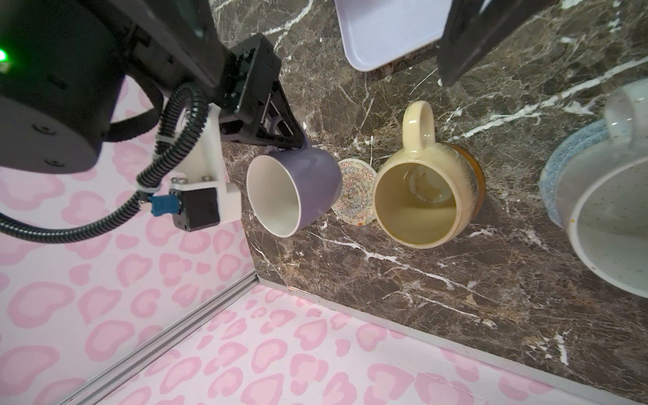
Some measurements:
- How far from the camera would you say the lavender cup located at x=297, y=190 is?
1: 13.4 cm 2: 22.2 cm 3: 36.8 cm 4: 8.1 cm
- 2
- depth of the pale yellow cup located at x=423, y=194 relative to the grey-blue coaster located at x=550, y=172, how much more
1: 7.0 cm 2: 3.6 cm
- 1
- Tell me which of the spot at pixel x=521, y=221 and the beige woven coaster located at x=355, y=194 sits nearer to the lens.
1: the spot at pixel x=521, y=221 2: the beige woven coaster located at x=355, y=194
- 1
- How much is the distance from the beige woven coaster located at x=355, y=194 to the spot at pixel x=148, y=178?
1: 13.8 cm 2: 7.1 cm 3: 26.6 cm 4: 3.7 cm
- 3
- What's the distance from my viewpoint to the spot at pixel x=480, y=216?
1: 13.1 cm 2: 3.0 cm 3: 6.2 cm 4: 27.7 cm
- 4
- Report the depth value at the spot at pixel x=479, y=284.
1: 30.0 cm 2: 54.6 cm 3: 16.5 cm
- 1
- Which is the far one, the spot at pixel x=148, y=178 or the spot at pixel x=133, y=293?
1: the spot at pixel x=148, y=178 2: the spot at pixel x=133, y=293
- 2
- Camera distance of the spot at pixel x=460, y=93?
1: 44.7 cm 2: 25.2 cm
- 2
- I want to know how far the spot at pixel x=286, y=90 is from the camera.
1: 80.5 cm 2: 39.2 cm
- 2
